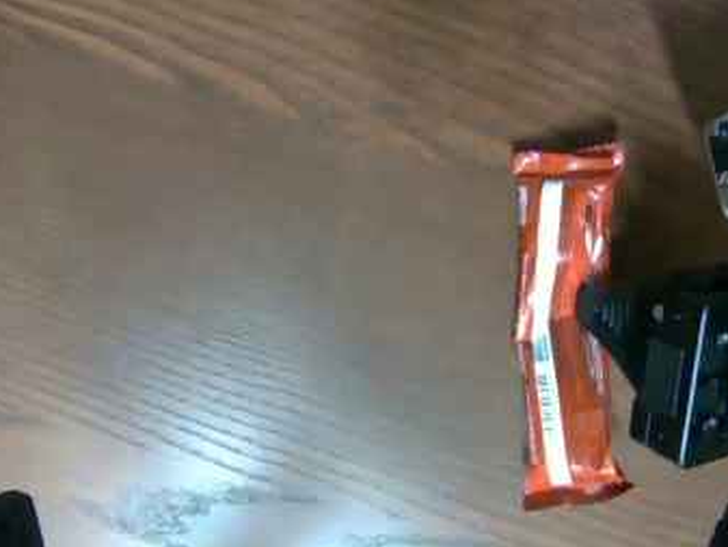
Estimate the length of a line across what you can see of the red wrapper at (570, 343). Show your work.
True size ≈ 17.8 cm
Edge pixels: (567, 155), (574, 503)
Apparent size = √((574 − 567)² + (503 − 155)²) = 348 px
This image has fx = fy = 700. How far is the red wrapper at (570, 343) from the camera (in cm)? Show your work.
Depth = focal length × true size / apparent size = 700 × 17.8 / 348 = 35.8 cm
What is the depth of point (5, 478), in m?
0.360
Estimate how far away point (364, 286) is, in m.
0.356
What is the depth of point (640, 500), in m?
0.369
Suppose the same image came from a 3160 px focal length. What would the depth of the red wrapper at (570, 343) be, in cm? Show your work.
Depth = focal length × true size / apparent size = 3160 × 17.8 / 348 = 161.6 cm
